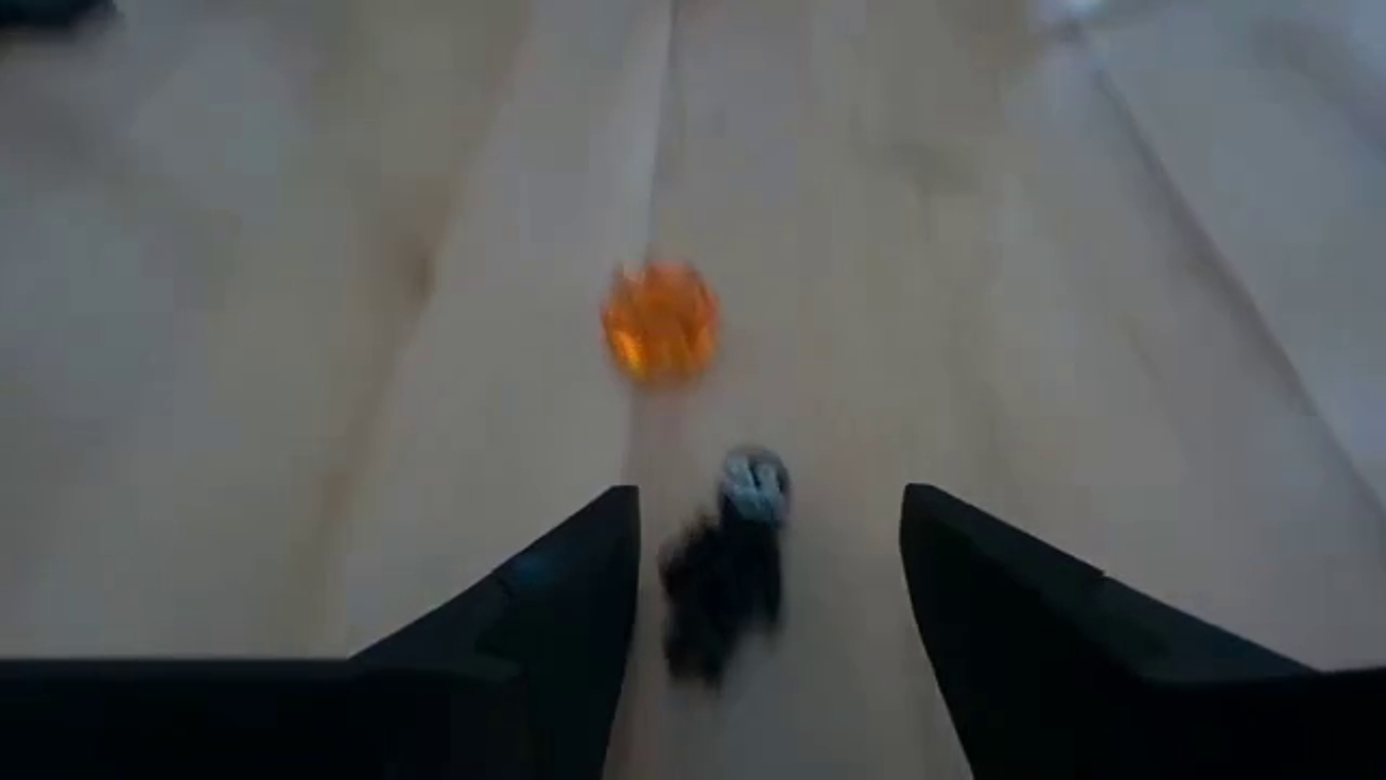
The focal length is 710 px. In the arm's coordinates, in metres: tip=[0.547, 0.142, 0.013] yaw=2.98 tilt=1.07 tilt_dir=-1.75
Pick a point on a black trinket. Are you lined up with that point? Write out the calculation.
Black trinket: at (726, 557)
Where the gripper would land if it went straight down: (758, 543)
Offset right in the picture ~ -0.006 m
Offset up in the picture ~ -0.003 m
Picture right, in the arm's axes = (cos(yaw), sin(yaw)) = (cos(2.98), sin(2.98)) = (-0.987, 0.161)
Picture up, in the arm's axes = (-sin(yaw), cos(yaw)) = (-0.161, -0.987)
Move = offset right * picture right + offset up * picture up = -0.006 * (-0.987, 0.161) + (-0.003) * (-0.161, -0.987) = (0.006, 0.002) m
New position = tip + move = (0.547, 0.142) + (0.006, 0.002) = (0.553, 0.144) m
Length of the move = sqrt(0.006**2 + 0.002**2) = 0.006 m
Lined up (within 0.02 m)? 0.006 < 0.02, so yes
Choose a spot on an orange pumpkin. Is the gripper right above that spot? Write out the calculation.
Orange pumpkin: at (659, 321)
Where the gripper would land if it went straight down: (758, 543)
Offset right in the picture ~ -0.018 m
Offset up in the picture ~ 0.047 m
Picture right, in the arm's axes = (cos(yaw), sin(yaw)) = (cos(2.98), sin(2.98)) = (-0.987, 0.161)
Picture up, in the arm's axes = (-sin(yaw), cos(yaw)) = (-0.161, -0.987)
Move = offset right * picture right + offset up * picture up = -0.018 * (-0.987, 0.161) + 0.047 * (-0.161, -0.987) = (0.010, -0.049) m
New position = tip + move = (0.547, 0.142) + (0.010, -0.049) = (0.557, 0.093) m
Length of the move = sqrt(0.010**2 + (-0.049)**2) = 0.050 m
Lined up (within 0.02 m)? 0.050 >= 0.02, so no
